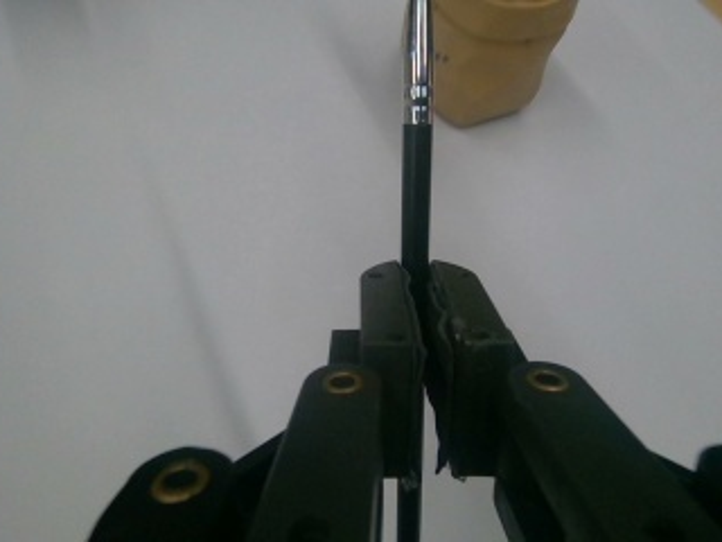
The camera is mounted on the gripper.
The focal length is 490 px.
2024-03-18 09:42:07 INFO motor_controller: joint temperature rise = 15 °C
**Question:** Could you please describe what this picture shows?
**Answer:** A black gripper holds a slim, dark-handled tool with a silver section above a pale surface, with a tan pot-like object near the top.

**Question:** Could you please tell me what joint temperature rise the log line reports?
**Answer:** 15 °C

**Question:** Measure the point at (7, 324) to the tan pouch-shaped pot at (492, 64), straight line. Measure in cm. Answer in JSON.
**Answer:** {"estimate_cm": 24.8}

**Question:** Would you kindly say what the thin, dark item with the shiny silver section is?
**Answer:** It looks like a paintbrush, with its tip out of view.

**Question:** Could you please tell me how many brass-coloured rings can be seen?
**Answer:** Three brass-coloured rings

